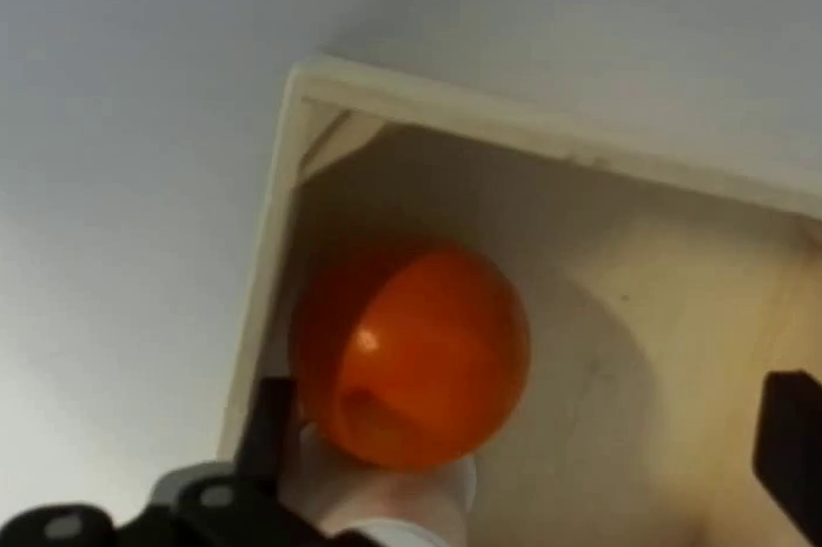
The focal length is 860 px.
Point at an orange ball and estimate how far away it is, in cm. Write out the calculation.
Position in the image: (425, 359)
Opposite edges: (291, 354), (529, 354)
Size in the image = 529 - 291 = 238 px
Real size ≈ 4.8 cm
Distance = focal length · real size / size in the image = 860 · 4.8 / 238 = 17.3 cm
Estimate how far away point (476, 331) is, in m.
0.17
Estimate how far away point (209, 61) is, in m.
0.19
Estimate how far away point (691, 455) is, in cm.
22.0
